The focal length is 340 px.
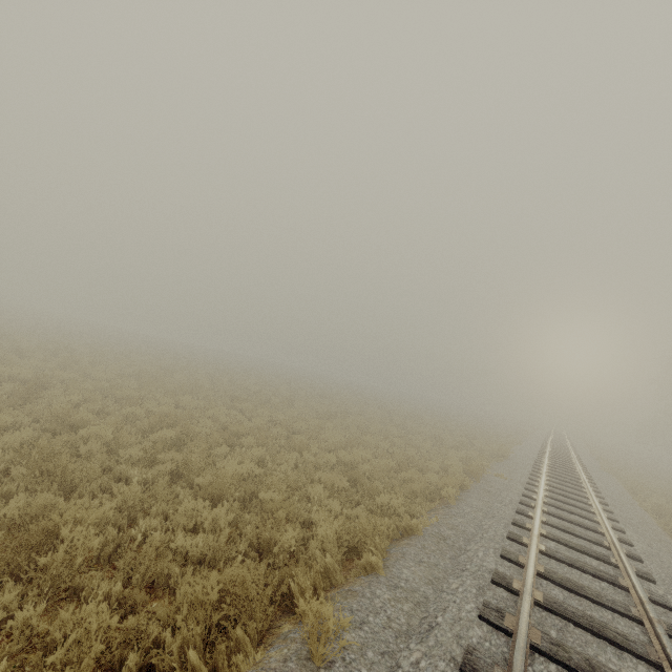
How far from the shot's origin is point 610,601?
531 cm

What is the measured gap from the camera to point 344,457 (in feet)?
34.9

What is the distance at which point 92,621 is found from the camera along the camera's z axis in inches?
124

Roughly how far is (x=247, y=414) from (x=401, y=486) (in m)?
7.62

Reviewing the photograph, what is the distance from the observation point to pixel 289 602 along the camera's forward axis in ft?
13.4

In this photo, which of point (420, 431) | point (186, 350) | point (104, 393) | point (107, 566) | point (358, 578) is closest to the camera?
point (107, 566)

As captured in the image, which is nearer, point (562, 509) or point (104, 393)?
point (562, 509)

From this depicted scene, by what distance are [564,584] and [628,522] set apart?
25.1ft

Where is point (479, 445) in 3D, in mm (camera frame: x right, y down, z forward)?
(8831, 6761, 20703)

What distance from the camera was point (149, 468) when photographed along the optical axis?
294 inches

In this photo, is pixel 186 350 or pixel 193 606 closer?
pixel 193 606

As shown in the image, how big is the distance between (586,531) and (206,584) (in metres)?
9.39

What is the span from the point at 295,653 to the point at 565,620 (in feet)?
12.7

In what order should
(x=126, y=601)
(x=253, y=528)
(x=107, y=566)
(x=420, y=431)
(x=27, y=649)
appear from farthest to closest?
(x=420, y=431), (x=253, y=528), (x=107, y=566), (x=126, y=601), (x=27, y=649)

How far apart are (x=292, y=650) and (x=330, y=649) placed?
389mm

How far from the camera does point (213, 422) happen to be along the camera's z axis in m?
11.3

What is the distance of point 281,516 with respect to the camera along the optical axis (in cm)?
570

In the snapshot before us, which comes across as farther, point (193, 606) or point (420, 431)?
point (420, 431)

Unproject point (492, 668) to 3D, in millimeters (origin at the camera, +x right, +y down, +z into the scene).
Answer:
(1606, 3400, 3438)

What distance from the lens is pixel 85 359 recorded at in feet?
55.9

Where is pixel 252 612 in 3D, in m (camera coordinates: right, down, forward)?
(-0.96, 3.19, 3.87)
